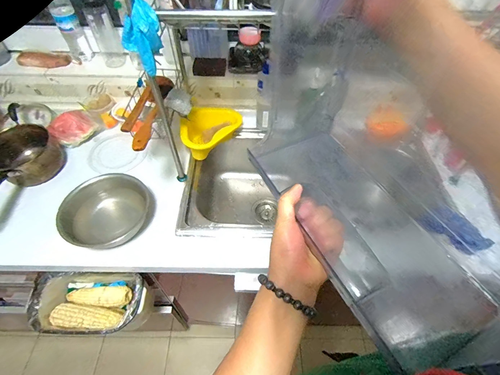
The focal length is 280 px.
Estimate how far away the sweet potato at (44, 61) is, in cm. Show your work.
Edge pixels: (16, 57), (71, 61)
Actual size ≈ 18.0 cm
Size in pixels = √((71 - 16)² + (61 - 57)²) = 55 px
Depth = focal length · actual size / size in pixels = 280 · 18.0 / 55 = 91.6 cm
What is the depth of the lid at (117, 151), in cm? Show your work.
Edge pixels: (88, 153), (146, 153)
Actual size ≈ 18.4 cm
Size in pixels = 146 - 88 = 58 px
Depth = focal length · actual size / size in pixels = 280 · 18.4 / 58 = 88.8 cm
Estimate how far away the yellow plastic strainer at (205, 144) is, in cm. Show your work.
Edge pixels: (192, 156), (241, 114)
Actual size ≈ 20.7 cm
Size in pixels = √((241 - 192)² + (156 - 114)²) = 65 px
Depth = focal length · actual size / size in pixels = 280 · 20.7 / 65 = 89.2 cm
